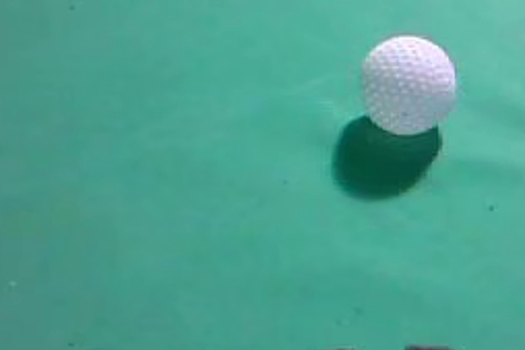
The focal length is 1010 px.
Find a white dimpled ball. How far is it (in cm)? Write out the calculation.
Location: (410, 79)
Opposite edges: (409, 36), (409, 135)
Size in the image = 135 - 36 = 99 px
Physical size ≈ 3.9 cm
Distance = focal length · physical size / size in the image = 1010 · 3.9 / 99 = 39.8 cm
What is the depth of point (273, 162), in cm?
41.2
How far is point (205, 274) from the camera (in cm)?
37.3
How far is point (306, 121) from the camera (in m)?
0.429
